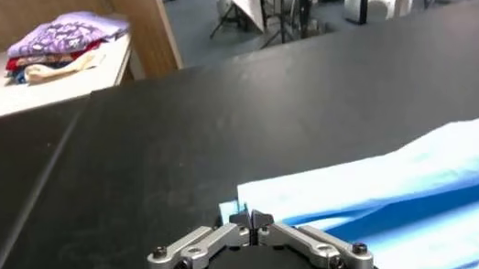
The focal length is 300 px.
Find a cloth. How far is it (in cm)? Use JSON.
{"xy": [64, 36], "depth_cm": 73.2}
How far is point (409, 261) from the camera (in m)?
0.241
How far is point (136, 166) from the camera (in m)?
0.385
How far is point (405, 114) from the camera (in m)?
0.367
